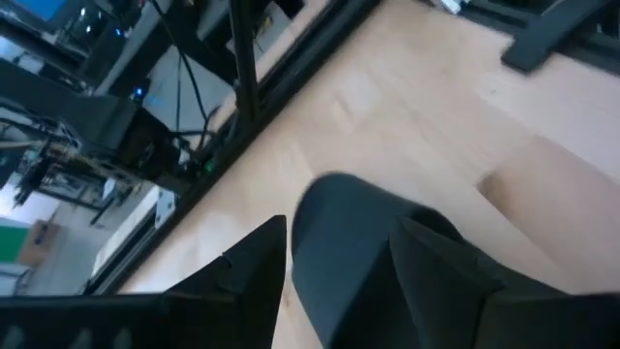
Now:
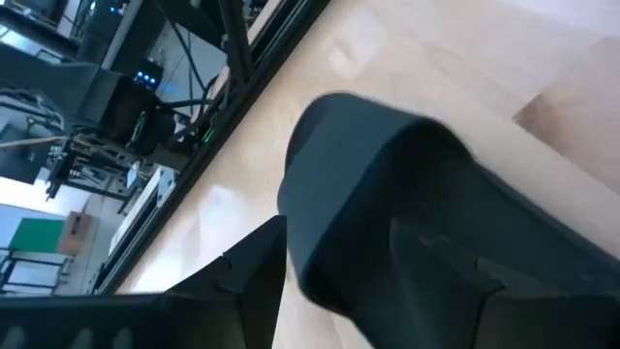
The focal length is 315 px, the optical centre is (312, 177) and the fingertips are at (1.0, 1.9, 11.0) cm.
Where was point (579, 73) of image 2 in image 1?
[522, 158]
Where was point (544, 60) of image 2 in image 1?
[499, 144]
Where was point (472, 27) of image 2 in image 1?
[447, 105]
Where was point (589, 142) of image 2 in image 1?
[527, 213]
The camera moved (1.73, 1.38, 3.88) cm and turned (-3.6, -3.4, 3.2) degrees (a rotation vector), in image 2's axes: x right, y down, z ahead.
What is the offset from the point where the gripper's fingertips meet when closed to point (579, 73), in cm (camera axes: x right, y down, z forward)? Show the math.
In image 1: (522, 158)
Lens distortion: small
Corrected for the turn = (522, 158) rotated by (3.6, 3.4, -3.2) degrees = (550, 124)
Disparity in y = 124 - 73 = 51 px
Pixels from centre = 124 - 177 = -53 px
Depth = (focal length * move down - pixels from centre * move ahead) / disparity = (315 * 1.38 - (-53) * 3.88) / 51 = (434.7 - (-205.64)) / 51 = 640.34 / 51 = 12.6 cm
Right of the camera: about 10.9 cm
Down from the camera: about -4.2 cm
From the fingertips = (right, down, depth) - fingertips = (10.9, -4.2, 12.6) - (1.0, 1.9, 11.0) = (9.9, -6.1, 1.6) cm
Would the fingertips close on that exact spot? no
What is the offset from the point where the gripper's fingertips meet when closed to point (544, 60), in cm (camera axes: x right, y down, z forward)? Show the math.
In image 1: (499, 144)
Lens distortion: small
Corrected for the turn = (499, 144) rotated by (3.6, 3.4, -3.2) degrees = (524, 111)
Disparity in y = 111 - 60 = 51 px
Pixels from centre = 111 - 177 = -66 px
Depth = (focal length * move down - pixels from centre * move ahead) / disparity = (315 * 1.38 - (-66) * 3.88) / 51 = (434.7 - (-256.08)) / 51 = 690.78 / 51 = 13.5 cm
Right of the camera: about 10.1 cm
Down from the camera: about -5.1 cm
From the fingertips = (right, down, depth) - fingertips = (10.1, -5.1, 13.5) - (1.0, 1.9, 11.0) = (9.1, -7.0, 2.5) cm
Would the fingertips close on that exact spot? no
